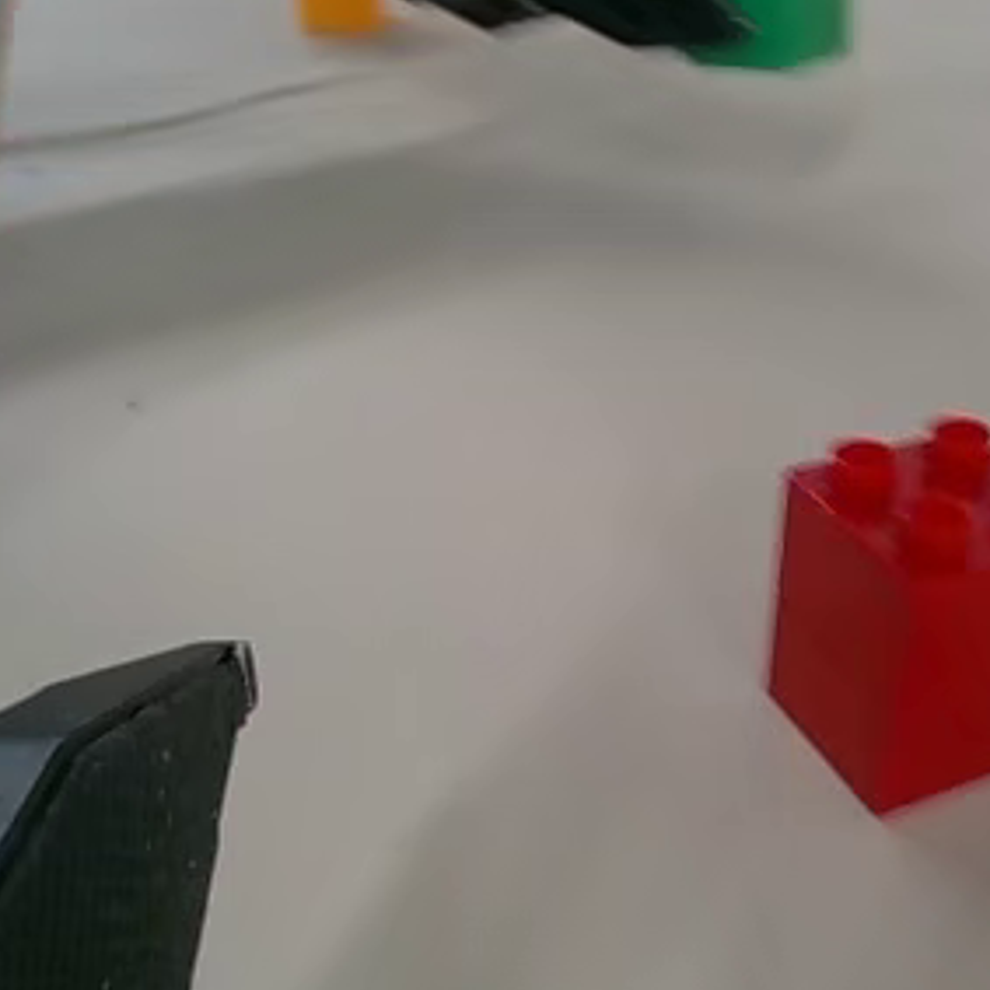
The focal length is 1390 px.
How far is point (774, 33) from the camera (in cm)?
33.9
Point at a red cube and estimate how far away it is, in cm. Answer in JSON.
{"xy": [935, 610], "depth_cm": 16.3}
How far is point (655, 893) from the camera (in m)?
0.165
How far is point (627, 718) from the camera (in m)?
0.193
